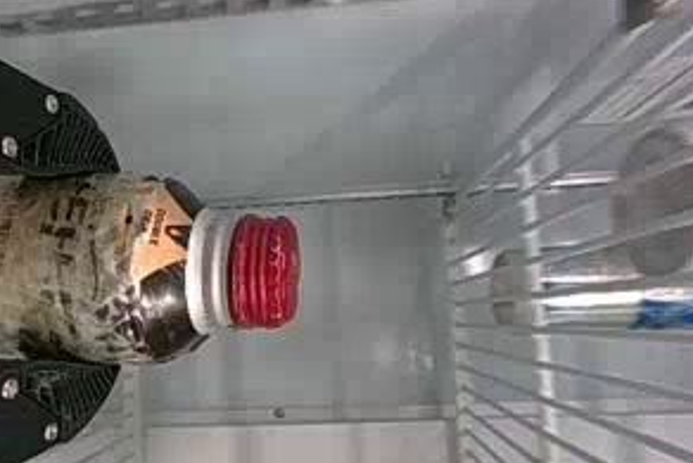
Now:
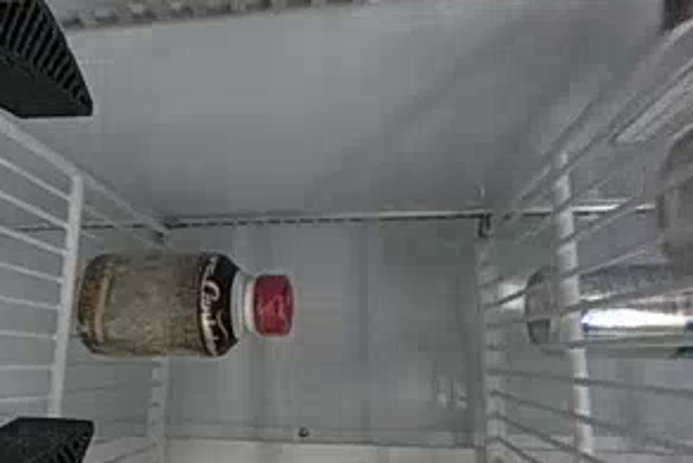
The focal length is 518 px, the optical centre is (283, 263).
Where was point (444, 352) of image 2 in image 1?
[413, 328]
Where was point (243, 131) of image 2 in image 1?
[204, 125]
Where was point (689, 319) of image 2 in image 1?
[641, 296]
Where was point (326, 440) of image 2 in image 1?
[301, 420]
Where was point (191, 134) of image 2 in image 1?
[149, 129]
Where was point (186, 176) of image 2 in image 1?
[147, 168]
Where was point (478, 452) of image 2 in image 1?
[447, 423]
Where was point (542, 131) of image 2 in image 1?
[504, 117]
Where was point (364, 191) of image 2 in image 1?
[329, 175]
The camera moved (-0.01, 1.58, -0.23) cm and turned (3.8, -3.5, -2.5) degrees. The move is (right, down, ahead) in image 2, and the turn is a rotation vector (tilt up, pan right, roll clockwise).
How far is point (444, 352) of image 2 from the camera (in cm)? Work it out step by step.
Match in image 1: (413, 328)
Lens distortion: small
Corrected for the turn = (413, 328) rotated by (-3.8, 3.5, 2.5) degrees = (445, 371)
Disparity in y = 371 − 352 = 19 px
Pixels from centre = 371 − 263 = 108 px
Depth = (focal length × move down − pixels from centre × move ahead) / disparity = (518 × 1.58 − 108 × (-0.23)) / 19 = (818.44 − (-24.84)) / 19 = 843.28 / 19 = 44.4 cm
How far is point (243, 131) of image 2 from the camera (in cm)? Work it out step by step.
Match in image 1: (204, 125)
Lens distortion: small
Corrected for the turn = (204, 125) rotated by (-3.8, 3.5, 2.5) degrees = (242, 159)
Disparity in y = 159 − 131 = 28 px
Pixels from centre = 159 − 263 = -104 px
Depth = (focal length × move down − pixels from centre × move ahead) / disparity = (518 × 1.58 − (-104) × (-0.23)) / 28 = (818.44 − 23.92) / 28 = 794.52 / 28 = 28.4 cm
